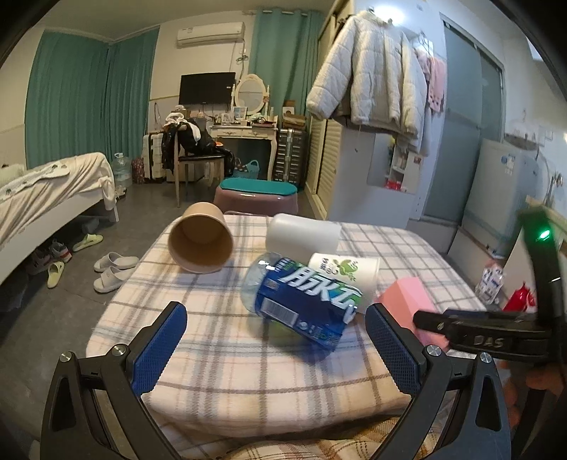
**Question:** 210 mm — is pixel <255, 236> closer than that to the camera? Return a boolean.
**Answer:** false

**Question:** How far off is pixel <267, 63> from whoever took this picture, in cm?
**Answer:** 200.5 cm

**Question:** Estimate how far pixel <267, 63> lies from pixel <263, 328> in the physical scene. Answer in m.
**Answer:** 2.897 m

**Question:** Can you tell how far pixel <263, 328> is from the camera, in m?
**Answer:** 0.221 m

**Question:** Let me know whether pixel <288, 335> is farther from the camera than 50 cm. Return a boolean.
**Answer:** false

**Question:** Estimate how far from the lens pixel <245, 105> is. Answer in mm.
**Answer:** 2241 mm

